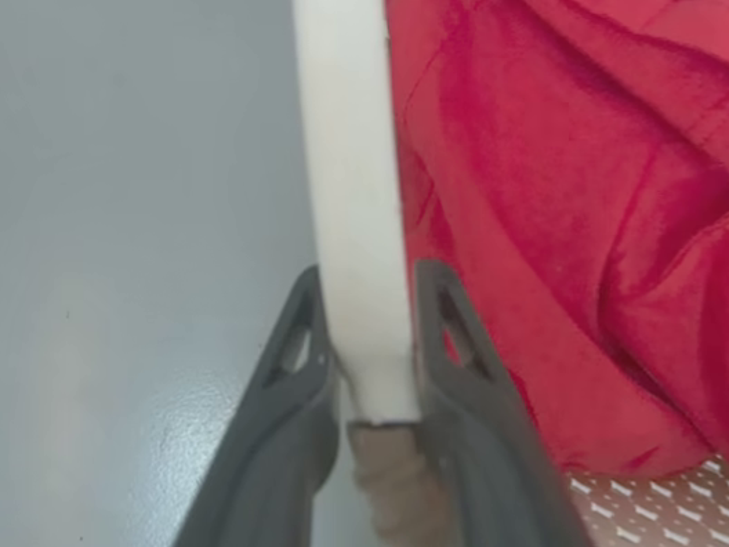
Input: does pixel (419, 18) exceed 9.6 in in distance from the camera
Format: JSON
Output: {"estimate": false}
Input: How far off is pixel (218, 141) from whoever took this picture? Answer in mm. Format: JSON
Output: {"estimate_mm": 216}
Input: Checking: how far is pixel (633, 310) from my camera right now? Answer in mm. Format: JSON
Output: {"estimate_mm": 172}
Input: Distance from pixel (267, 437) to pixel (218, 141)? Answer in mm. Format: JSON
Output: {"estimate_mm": 161}
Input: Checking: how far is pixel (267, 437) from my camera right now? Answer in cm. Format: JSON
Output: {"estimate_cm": 7.0}
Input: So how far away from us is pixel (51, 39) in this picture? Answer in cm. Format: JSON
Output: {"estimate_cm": 21.4}
